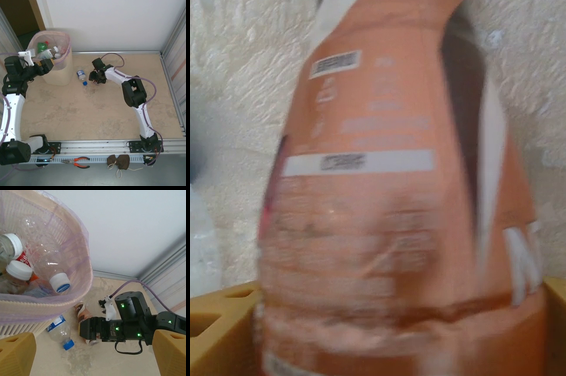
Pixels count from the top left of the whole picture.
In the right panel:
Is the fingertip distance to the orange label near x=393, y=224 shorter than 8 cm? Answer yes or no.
yes

